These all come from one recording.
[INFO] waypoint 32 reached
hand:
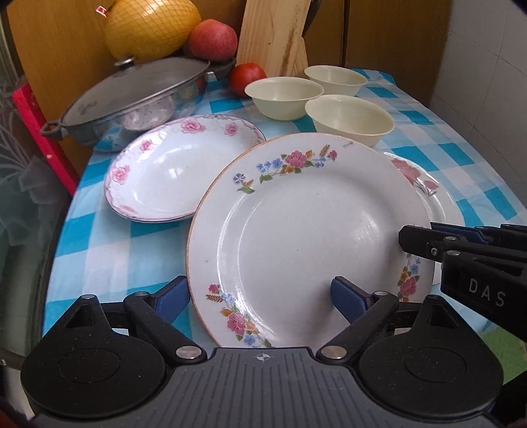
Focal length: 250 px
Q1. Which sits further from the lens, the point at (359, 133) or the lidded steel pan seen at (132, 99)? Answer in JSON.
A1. {"result": "point at (359, 133)"}

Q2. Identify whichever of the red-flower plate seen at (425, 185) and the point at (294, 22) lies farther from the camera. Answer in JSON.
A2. {"result": "point at (294, 22)"}

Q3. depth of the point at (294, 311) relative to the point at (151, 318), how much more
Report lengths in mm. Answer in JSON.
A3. {"result_mm": 73}

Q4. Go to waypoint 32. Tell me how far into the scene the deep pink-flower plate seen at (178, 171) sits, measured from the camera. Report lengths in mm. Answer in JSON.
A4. {"result_mm": 266}

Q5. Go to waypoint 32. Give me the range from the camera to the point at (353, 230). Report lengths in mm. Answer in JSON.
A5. {"result_mm": 164}

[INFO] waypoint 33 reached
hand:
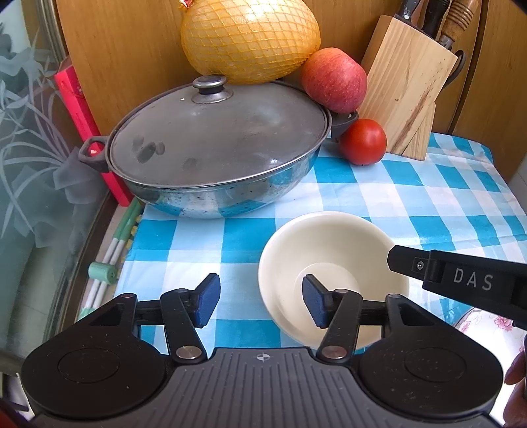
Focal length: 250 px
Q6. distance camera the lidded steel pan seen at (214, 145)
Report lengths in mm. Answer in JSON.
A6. {"result_mm": 204}

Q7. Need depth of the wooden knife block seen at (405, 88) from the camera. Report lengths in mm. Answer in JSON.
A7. {"result_mm": 261}

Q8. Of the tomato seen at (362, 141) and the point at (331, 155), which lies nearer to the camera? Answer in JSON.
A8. {"result": "tomato seen at (362, 141)"}

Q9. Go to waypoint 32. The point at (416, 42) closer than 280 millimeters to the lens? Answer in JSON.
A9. {"result": false}

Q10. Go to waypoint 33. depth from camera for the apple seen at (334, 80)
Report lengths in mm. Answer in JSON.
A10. {"result_mm": 227}

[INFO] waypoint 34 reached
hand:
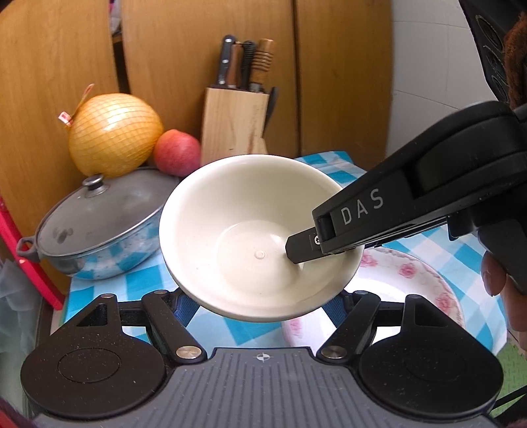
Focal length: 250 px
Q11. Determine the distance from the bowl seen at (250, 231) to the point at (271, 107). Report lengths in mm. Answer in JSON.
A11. {"result_mm": 345}

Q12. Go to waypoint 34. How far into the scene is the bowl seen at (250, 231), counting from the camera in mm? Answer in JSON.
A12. {"result_mm": 166}

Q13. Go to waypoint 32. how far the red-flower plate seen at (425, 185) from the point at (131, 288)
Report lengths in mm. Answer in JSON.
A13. {"result_mm": 314}

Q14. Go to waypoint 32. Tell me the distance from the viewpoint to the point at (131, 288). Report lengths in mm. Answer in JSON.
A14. {"result_mm": 186}

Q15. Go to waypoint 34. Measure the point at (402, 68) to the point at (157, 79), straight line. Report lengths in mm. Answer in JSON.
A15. {"result_mm": 691}

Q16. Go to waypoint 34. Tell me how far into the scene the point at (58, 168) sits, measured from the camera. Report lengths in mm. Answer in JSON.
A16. {"result_mm": 372}

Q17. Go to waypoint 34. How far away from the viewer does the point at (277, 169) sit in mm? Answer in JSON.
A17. {"result_mm": 164}

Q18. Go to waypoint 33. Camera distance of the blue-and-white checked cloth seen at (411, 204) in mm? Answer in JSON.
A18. {"result_mm": 278}

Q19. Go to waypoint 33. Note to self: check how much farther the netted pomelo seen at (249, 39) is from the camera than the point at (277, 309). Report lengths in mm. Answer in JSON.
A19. {"result_mm": 41}

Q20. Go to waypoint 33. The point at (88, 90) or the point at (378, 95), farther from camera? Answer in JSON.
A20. {"result": "point at (88, 90)"}

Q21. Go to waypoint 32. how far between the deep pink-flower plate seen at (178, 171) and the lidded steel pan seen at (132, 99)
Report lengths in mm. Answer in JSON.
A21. {"result_mm": 117}

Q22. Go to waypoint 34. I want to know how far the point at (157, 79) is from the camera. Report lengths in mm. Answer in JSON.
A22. {"result_mm": 376}

